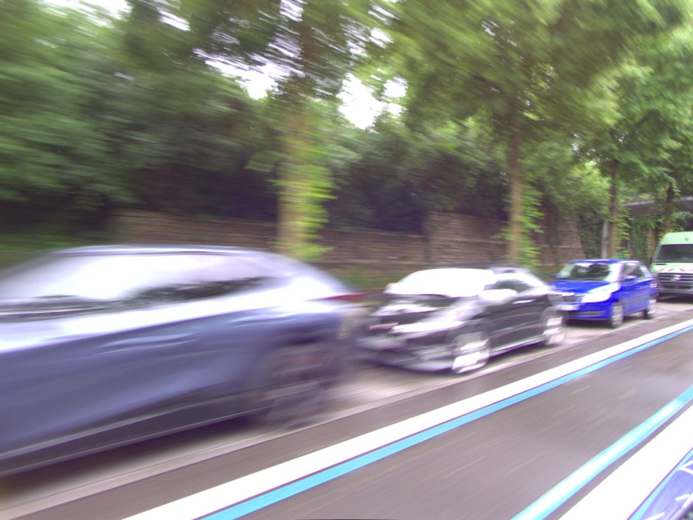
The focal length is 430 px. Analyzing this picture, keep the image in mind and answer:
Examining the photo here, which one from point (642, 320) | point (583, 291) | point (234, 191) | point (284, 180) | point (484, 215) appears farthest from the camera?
point (484, 215)

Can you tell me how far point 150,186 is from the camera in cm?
1232

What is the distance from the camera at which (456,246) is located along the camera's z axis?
19.8 metres

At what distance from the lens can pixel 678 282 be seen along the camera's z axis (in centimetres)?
1496

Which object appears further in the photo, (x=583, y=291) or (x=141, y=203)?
(x=141, y=203)

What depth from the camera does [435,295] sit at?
5.96 meters

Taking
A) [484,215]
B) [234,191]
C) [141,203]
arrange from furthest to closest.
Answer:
[484,215], [234,191], [141,203]

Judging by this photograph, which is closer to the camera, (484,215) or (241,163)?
(241,163)

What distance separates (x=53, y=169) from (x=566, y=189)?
82.6ft

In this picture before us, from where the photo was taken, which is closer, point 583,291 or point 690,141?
point 583,291

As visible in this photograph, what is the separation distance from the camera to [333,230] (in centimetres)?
1531

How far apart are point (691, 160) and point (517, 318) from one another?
20.4m

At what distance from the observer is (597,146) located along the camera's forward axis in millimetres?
16833

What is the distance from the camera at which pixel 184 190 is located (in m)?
11.8

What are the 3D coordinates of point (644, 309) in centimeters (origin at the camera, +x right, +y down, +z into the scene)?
(726, 116, 1046)

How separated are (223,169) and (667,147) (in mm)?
17790

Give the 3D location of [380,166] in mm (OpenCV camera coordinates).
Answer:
(1320, -3485, 16553)

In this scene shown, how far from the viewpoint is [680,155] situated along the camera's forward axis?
18.9m

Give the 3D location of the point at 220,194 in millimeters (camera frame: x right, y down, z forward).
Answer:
(-4265, -2150, 14586)

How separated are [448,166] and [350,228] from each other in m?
4.16

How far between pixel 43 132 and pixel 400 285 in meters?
8.47

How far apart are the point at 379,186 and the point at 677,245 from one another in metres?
12.0

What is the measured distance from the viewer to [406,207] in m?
17.8
